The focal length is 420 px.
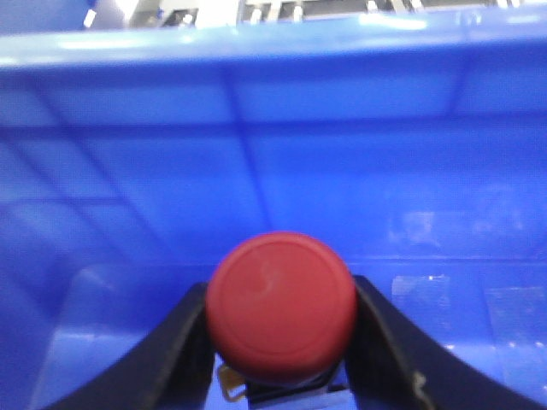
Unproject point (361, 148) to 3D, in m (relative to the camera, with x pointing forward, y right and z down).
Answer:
(0.146, 0.030, -0.017)

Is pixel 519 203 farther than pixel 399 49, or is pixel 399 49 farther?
pixel 519 203

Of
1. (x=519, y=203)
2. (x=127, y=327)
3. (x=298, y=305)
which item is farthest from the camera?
(x=127, y=327)

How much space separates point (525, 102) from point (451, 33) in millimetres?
35

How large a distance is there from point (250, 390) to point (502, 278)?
0.532ft

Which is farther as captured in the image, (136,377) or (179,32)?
(179,32)

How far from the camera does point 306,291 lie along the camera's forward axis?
9.8cm

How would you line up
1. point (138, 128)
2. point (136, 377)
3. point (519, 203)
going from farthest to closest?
point (519, 203) → point (138, 128) → point (136, 377)

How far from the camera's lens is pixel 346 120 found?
0.135 m

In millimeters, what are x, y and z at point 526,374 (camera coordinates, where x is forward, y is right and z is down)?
(199, 118, 84)

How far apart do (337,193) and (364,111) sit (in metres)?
0.048

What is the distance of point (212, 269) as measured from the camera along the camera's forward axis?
244mm

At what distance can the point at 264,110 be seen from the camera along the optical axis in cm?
13.3

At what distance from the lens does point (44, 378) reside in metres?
0.222

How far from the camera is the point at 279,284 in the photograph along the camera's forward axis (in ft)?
0.325

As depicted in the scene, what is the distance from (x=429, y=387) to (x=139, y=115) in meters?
0.116

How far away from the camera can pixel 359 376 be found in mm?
100

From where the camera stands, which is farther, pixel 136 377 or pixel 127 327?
pixel 127 327

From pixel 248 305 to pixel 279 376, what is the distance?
0.017 meters

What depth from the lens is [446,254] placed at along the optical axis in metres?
0.218

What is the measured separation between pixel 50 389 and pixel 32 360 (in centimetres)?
1.8

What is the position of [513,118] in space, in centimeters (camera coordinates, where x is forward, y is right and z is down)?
(13.0, 7.3, -2.4)

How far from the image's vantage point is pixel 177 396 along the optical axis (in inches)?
3.02
